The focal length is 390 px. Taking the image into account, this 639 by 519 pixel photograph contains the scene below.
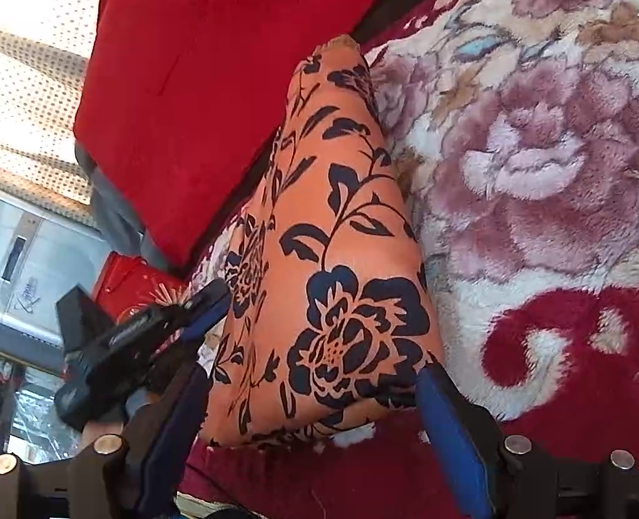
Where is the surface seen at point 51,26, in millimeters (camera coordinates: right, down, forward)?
(-753, -668, 737)

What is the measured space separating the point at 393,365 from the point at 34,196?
159.8 centimetres

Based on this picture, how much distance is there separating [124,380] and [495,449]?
0.274 m

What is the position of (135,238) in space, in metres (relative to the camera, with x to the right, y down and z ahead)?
(-0.583, -0.066, 1.118)

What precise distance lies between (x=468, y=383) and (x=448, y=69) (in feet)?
0.711

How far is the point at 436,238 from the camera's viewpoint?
0.204 metres

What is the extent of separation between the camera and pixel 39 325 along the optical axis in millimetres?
1117

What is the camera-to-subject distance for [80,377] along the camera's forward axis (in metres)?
0.236

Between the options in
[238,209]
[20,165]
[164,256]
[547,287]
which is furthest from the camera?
[20,165]

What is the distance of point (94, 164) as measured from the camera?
0.913 metres

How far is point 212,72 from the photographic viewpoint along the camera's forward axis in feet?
1.883

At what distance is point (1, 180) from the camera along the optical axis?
3.656ft

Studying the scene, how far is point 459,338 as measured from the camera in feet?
0.555

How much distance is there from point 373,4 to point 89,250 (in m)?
1.379

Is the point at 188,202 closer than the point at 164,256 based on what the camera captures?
Yes

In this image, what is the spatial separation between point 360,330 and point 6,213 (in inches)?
63.36

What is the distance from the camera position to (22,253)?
1148mm

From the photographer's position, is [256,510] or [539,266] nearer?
[539,266]

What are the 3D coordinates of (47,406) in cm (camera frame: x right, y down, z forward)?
(-116.4, 63.3, 125.2)

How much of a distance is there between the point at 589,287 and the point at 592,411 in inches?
1.85

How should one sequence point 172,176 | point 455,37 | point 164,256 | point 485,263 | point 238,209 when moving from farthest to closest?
point 164,256 → point 172,176 → point 238,209 → point 455,37 → point 485,263

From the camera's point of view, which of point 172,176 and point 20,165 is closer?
point 172,176

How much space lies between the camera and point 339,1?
416 mm
